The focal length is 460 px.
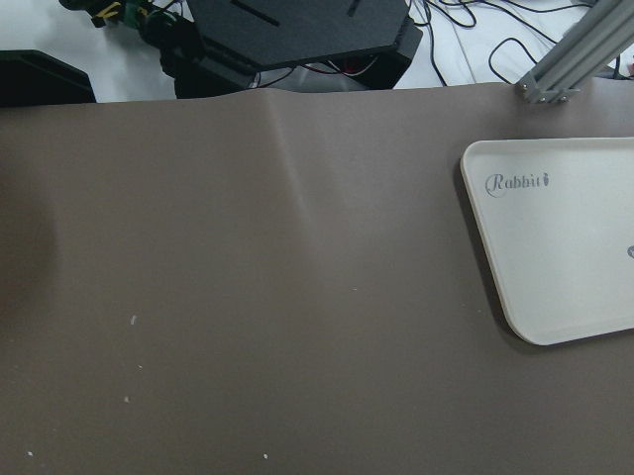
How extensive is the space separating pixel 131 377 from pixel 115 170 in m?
0.177

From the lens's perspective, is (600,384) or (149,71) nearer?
(600,384)

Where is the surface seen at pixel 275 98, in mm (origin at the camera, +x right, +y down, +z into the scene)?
(-42, -144, 468)

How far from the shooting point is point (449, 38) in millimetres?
718

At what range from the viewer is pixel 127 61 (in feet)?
1.839

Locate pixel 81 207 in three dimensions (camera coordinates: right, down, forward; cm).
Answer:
(-19.7, -2.8, 38.6)

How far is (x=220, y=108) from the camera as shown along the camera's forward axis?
44.9 centimetres

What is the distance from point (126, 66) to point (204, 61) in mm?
163

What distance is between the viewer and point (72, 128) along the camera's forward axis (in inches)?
15.98

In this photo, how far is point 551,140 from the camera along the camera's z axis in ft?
1.781

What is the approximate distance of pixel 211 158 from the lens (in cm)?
43.0

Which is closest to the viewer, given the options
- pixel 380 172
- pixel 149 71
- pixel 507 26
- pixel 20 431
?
pixel 20 431

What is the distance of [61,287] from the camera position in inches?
14.23

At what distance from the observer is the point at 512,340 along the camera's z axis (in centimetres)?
44.6

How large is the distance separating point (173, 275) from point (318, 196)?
6.02 inches

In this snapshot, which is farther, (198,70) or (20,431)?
(198,70)

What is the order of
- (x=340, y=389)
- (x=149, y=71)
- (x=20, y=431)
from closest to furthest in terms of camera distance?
(x=20, y=431) < (x=340, y=389) < (x=149, y=71)

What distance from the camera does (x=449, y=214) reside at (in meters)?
0.477

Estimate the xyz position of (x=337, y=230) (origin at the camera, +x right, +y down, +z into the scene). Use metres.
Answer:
(0.019, -0.010, 0.438)

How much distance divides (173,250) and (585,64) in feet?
1.561

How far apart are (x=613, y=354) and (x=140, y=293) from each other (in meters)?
0.461

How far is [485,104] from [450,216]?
162 millimetres

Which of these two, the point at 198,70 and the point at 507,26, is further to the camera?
the point at 507,26
